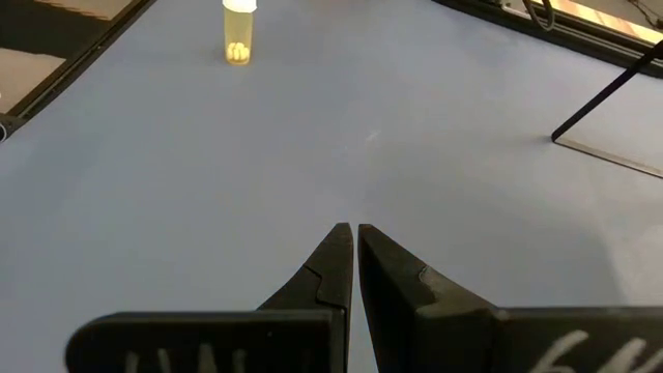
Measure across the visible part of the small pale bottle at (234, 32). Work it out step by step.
True size ≈ 2.4 cm
Opposite edges: (224, 32), (252, 32)
Size in the image = 252 − 224 = 28 px
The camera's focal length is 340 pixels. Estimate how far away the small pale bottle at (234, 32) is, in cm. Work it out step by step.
Distance from the camera = focal length × true size ÷ size in the image = 340 × 2.4 ÷ 28 = 29.1 cm
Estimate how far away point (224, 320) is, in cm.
3.5
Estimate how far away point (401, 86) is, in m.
0.355
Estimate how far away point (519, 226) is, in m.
0.286
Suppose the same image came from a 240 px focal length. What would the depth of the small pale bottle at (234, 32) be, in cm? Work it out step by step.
Distance from the camera = focal length × true size ÷ size in the image = 240 × 2.4 ÷ 28 = 20.6 cm
